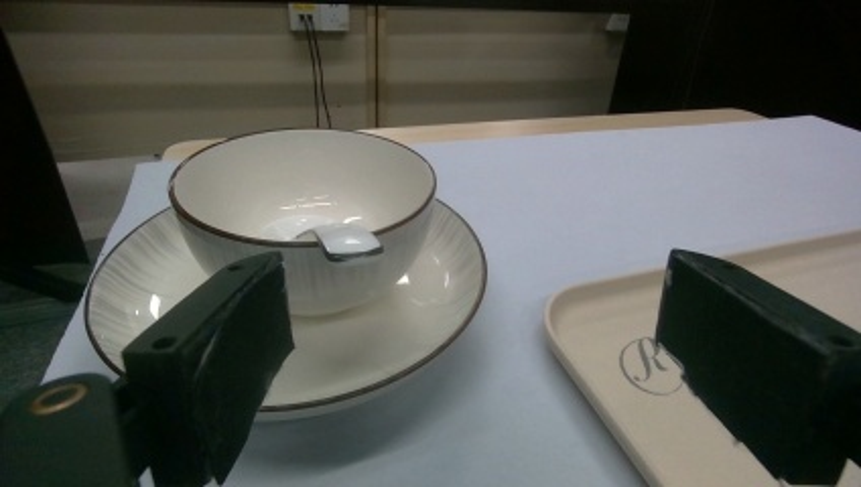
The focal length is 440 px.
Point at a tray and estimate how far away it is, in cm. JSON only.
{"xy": [683, 451], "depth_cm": 17.5}
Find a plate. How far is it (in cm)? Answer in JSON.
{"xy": [362, 348], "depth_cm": 20.5}
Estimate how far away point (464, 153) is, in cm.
40.9
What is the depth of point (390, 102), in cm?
147.7
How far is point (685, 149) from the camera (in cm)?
45.6
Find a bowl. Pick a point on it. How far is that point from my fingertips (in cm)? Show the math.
Where the fingertips would meet: pixel (468, 272), depth ≈ 11.4 cm
Bowl: pixel (315, 193), depth ≈ 24.5 cm
Forward = object depth - fingertip depth = 24.5 - 11.4 = 13.1 cm
Right of the fingertips ≈ -7.4 cm
Down from the fingertips ≈ -3.5 cm
Distance = sqrt(forward^2 + right^2 + down^2) = sqrt(13.1^2 + (-7.4)^2 + (-3.5)^2) = 15.4 cm
